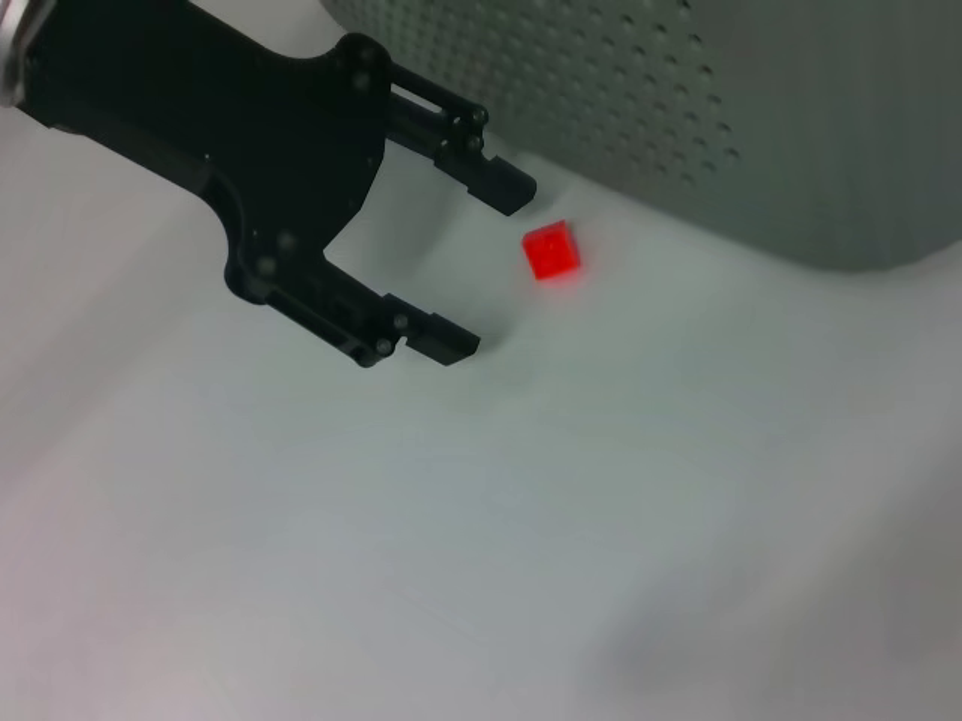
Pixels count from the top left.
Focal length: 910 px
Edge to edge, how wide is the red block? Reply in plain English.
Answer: About 1.6 cm.
